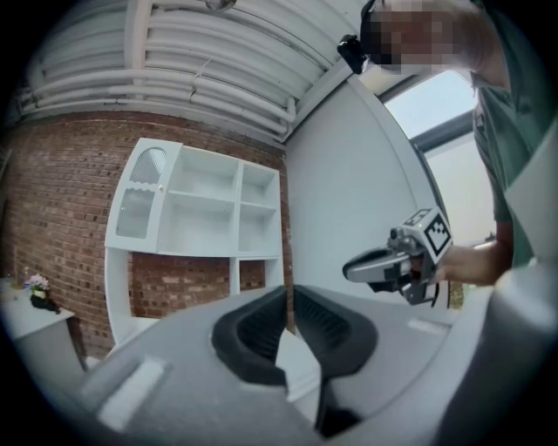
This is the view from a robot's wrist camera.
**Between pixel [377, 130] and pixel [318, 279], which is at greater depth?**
Pixel [318, 279].

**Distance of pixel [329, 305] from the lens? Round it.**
7 cm.

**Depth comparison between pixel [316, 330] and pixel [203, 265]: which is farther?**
Pixel [203, 265].

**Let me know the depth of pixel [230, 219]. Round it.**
85 cm.

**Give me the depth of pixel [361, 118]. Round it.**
75 cm.

